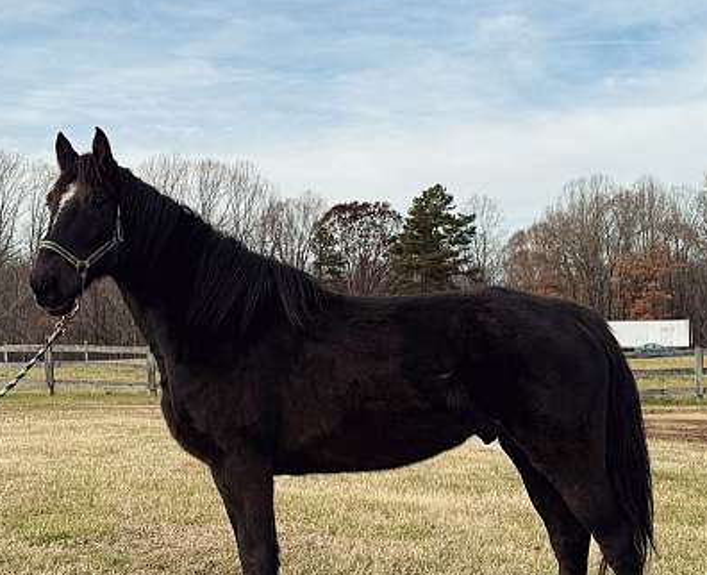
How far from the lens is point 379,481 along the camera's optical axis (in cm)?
988

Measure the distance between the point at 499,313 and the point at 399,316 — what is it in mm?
503

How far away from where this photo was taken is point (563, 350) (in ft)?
13.2

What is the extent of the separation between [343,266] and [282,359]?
146ft

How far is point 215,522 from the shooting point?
7611 millimetres

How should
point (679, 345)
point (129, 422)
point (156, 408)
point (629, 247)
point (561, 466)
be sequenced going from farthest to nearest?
1. point (629, 247)
2. point (679, 345)
3. point (156, 408)
4. point (129, 422)
5. point (561, 466)

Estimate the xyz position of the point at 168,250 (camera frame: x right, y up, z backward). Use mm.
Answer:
(-947, 185, -4321)

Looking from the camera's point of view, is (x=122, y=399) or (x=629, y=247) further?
(x=629, y=247)

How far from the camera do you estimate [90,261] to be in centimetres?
407

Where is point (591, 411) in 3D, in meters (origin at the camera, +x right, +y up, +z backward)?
(1.16, -0.60, -3.98)

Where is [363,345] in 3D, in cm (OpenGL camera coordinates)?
(5, -29, -414)

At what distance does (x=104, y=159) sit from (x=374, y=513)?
15.9ft

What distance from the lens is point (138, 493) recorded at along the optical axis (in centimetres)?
892

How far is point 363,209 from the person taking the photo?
55052 millimetres

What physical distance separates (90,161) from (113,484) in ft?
20.3

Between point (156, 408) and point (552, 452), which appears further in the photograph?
point (156, 408)

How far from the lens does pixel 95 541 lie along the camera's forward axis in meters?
6.95

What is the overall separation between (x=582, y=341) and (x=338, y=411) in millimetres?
1268

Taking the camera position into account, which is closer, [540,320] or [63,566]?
[540,320]

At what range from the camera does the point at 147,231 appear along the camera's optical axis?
14.0 ft

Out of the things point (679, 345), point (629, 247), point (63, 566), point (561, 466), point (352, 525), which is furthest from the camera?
point (629, 247)

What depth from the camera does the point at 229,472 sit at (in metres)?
4.04

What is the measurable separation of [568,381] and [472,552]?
9.47 ft
